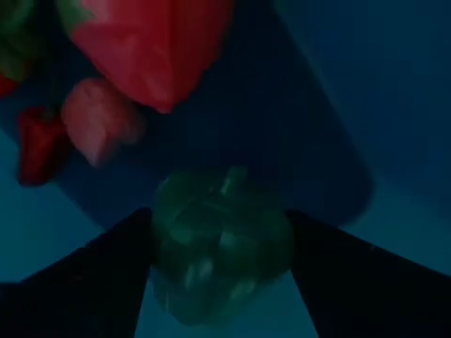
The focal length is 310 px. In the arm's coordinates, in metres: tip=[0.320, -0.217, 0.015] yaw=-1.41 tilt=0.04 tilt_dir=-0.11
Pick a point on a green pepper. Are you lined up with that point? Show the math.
Green pepper: at (218, 241)
Spot straight below the gripper: (218, 224)
Error right in the image ≈ -0.003 m
Error up in the image ≈ 0.008 m (as if seen from straight overhead; perspective puts the point's pixel below the landing spot)
Image right, in the arm's axes = (cos(yaw), sin(yaw)) = (cos(-1.41), sin(-1.41)) = (0.160, -0.987)
Image up, in the arm's axes = (-sin(yaw), cos(yaw)) = (0.987, 0.160)
Move = error right × image right + error up × image up = -0.003 × (0.160, -0.987) + 0.008 × (0.987, 0.160) = (0.007, 0.004) m
New position = tip + move = (0.320, -0.217) + (0.007, 0.004) = (0.327, -0.213) m
Length of the move = √(0.007² + 0.004²) = 0.008 m
Lined up (within 0.02 m)? 0.008 < 0.02, so yes
